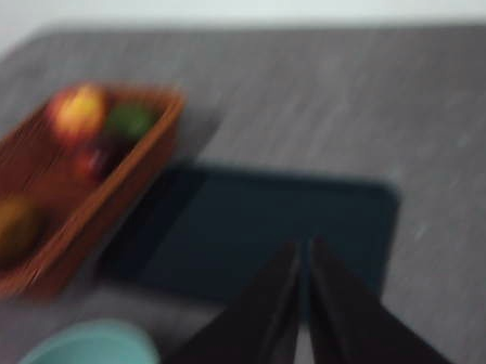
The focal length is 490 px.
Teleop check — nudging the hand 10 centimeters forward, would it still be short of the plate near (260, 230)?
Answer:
yes
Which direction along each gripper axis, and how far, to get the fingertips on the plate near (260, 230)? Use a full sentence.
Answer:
In the end effector's own frame, reaching the plate near (260, 230) takes a move of 4.0 centimeters left, 18.4 centimeters down and 30.6 centimeters forward.
